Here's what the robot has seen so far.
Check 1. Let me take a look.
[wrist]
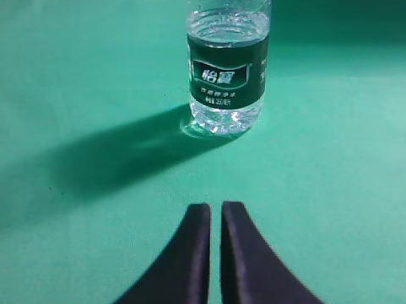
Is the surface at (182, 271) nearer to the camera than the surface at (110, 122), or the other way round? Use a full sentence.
Of the surface at (110, 122) and the surface at (182, 271), the camera is closer to the surface at (182, 271).
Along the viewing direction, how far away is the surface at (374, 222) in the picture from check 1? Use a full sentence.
The range from the camera to the surface at (374, 222) in the picture from check 1 is 10.5 inches.
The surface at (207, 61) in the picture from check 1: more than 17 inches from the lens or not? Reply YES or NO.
NO
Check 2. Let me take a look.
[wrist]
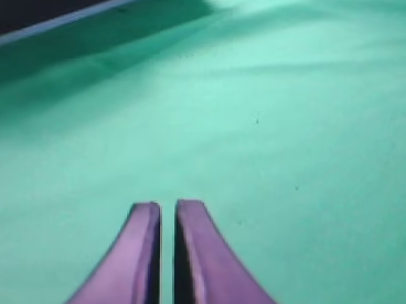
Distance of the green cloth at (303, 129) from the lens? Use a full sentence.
As far as I can tell, the green cloth at (303, 129) is 20.0 inches from the camera.
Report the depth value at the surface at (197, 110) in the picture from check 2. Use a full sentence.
Relative to the camera, the surface at (197, 110) in the picture from check 2 sits at a depth of 20.4 inches.
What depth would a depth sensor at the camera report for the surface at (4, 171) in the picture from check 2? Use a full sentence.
The surface at (4, 171) in the picture from check 2 appears at a camera distance of 16.8 inches.
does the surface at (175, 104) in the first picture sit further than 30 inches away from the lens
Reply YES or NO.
NO
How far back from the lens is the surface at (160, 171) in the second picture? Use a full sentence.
The surface at (160, 171) in the second picture is at a depth of 17.5 inches.
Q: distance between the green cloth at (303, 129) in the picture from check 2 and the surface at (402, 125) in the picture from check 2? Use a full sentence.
The Euclidean distance from the green cloth at (303, 129) in the picture from check 2 to the surface at (402, 125) in the picture from check 2 measures 3.7 inches.
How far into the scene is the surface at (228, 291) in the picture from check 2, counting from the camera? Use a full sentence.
From where the picture was taken, the surface at (228, 291) in the picture from check 2 is about 3.3 inches away.
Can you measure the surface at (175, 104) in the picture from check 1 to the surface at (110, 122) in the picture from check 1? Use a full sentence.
The distance separating the surface at (175, 104) in the picture from check 1 and the surface at (110, 122) in the picture from check 1 is roughly 2.3 inches.
